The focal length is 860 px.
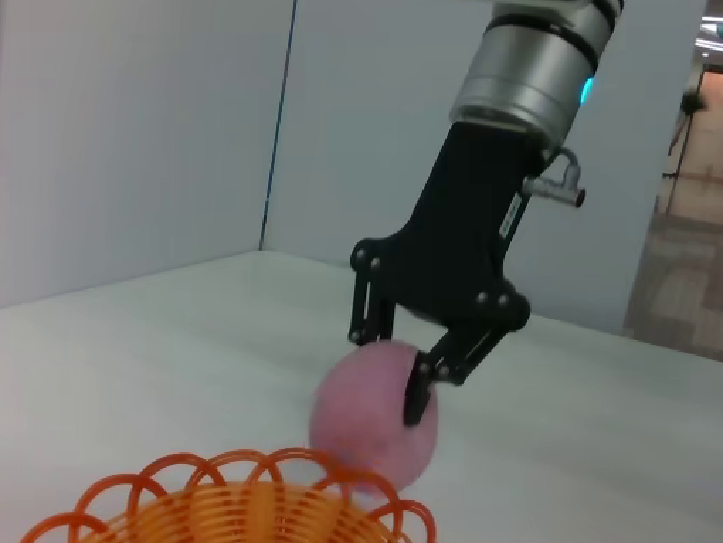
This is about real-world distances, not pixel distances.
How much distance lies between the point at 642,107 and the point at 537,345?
27.1 centimetres

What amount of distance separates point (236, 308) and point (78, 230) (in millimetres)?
142

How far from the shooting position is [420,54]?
35.98 inches

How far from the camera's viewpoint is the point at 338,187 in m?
0.954

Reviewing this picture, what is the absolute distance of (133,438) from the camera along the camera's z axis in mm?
442

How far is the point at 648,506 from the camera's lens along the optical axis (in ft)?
1.590

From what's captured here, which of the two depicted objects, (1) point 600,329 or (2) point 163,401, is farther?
(1) point 600,329

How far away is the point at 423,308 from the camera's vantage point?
1.223ft

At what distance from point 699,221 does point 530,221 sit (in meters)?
2.806

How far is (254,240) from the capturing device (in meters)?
0.955

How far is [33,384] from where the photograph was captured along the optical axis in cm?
48.7

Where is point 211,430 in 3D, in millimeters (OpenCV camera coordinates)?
(-82, 88, 470)

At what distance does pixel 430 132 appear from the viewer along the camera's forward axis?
0.922 meters

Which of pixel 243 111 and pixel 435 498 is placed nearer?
pixel 435 498

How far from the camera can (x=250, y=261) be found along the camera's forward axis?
891 millimetres

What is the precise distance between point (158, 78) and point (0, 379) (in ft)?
1.099

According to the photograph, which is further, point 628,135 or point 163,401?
point 628,135

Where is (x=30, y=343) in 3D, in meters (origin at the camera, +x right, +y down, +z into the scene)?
(-0.214, 0.047, 0.551)

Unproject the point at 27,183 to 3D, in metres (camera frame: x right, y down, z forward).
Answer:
(-0.239, -0.063, 0.613)

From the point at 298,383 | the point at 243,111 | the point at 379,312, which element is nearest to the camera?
the point at 379,312

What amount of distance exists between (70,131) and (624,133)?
0.533 metres

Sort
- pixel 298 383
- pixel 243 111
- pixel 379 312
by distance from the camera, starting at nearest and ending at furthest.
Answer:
pixel 379 312, pixel 298 383, pixel 243 111

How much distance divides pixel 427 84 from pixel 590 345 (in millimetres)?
318
